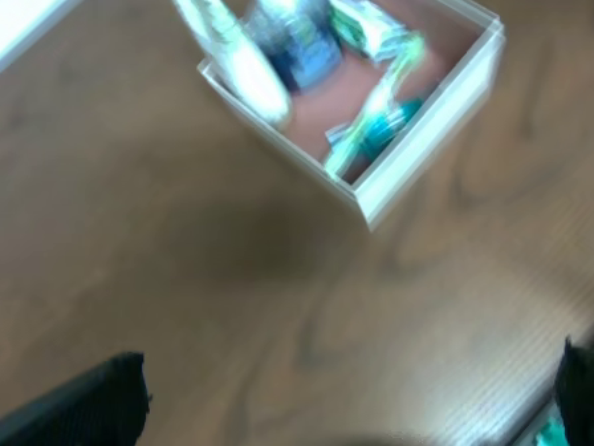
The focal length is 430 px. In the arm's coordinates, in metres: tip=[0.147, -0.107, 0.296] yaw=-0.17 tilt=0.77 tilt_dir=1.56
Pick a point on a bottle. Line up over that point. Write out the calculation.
Bottle: at (243, 67)
Going straight down, the gripper lands at: (394, 359)
Error right in the image ~ -0.105 m
Error up in the image ~ 0.216 m
Image right, in the arm's axes = (cos(yaw), sin(yaw)) = (cos(-0.17), sin(-0.17)) = (0.986, -0.169)
Image up, in the arm's axes = (-sin(yaw), cos(yaw)) = (0.169, 0.986)
Move = error right * image right + error up * image up = -0.105 * (0.986, -0.169) + 0.216 * (0.169, 0.986) = (-0.067, 0.231) m
Goal = tip + move = (0.147, -0.107) + (-0.067, 0.231) = (0.080, 0.124) m
Distance to move = sqrt((-0.067)**2 + 0.231**2) = 0.241 m
Already lined up (within 0.02 m)? 0.241 >= 0.02, so no
